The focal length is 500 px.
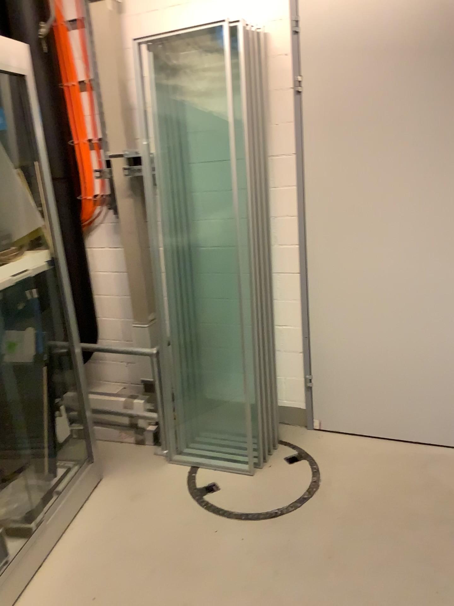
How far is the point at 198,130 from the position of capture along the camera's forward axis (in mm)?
2605

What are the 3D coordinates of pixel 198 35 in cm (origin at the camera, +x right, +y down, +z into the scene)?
(-13, -119, 231)

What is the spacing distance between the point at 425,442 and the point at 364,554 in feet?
2.79

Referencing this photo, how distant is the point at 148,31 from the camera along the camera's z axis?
2.25m

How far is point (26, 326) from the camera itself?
2.28 metres

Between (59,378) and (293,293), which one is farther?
(59,378)

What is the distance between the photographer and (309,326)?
265 centimetres

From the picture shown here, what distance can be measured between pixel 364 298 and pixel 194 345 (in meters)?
1.04

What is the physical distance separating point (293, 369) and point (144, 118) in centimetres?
150

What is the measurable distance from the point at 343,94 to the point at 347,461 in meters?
1.73

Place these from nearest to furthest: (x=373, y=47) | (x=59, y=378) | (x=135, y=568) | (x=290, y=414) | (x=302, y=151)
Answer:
(x=135, y=568) → (x=373, y=47) → (x=302, y=151) → (x=290, y=414) → (x=59, y=378)

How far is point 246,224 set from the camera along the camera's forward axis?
2.43m

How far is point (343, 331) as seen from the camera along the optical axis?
258 cm

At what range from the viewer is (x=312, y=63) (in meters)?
2.27

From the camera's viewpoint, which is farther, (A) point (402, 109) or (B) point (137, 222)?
(B) point (137, 222)

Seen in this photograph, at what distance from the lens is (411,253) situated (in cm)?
234

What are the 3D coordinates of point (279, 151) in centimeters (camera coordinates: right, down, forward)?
(26, -70, 243)

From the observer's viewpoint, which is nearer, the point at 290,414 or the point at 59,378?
the point at 290,414

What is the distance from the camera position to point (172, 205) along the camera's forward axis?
8.57 ft

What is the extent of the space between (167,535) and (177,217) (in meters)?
1.53

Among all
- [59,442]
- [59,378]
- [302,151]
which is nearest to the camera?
[302,151]

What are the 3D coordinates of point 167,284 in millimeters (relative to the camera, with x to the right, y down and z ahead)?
(-293, -62, 2539)

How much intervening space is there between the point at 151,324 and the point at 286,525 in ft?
3.84
